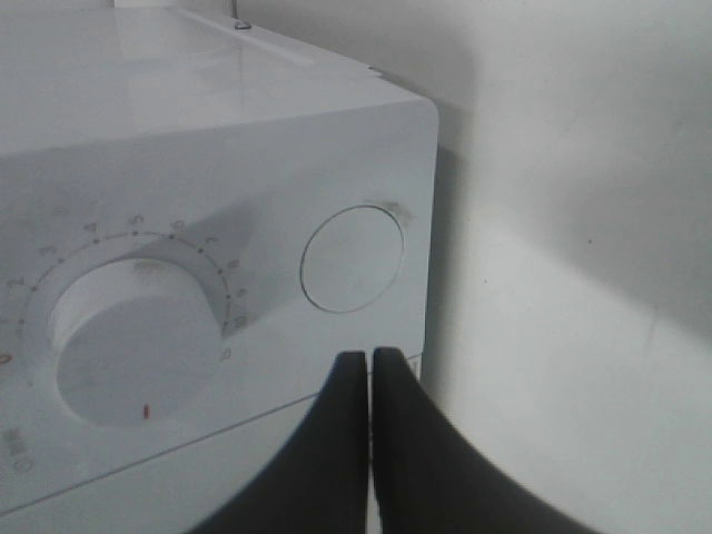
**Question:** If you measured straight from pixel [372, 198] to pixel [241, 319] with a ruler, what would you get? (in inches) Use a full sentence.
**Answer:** Going straight from pixel [372, 198] to pixel [241, 319] covers 2.0 inches.

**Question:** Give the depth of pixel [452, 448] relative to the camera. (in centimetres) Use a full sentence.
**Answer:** Measured from the camera, pixel [452, 448] is 8.1 centimetres away.

